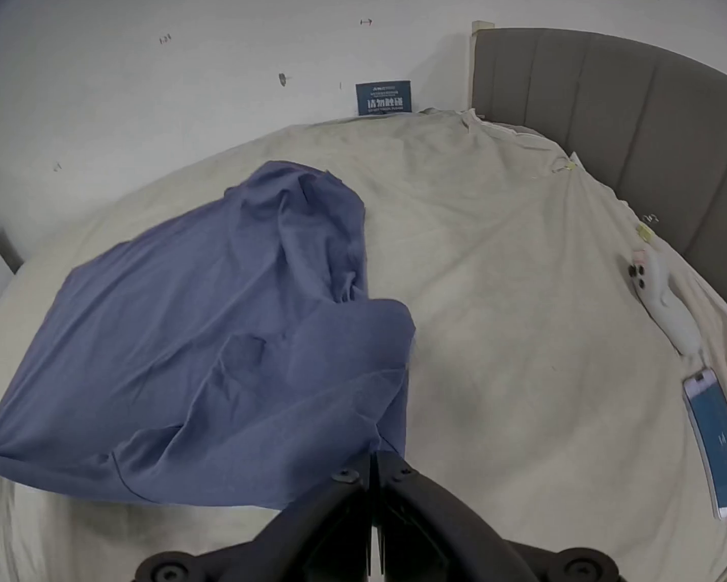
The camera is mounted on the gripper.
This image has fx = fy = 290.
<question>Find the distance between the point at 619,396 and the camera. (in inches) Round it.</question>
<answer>6 in</answer>
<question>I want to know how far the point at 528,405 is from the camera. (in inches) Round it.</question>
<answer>7 in</answer>
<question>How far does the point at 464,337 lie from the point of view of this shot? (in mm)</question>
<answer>221 mm</answer>
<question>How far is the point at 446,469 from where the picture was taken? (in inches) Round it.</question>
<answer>6 in</answer>
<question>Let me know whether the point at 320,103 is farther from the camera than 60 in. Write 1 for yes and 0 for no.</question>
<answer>0</answer>
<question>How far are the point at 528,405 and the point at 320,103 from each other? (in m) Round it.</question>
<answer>0.97 m</answer>
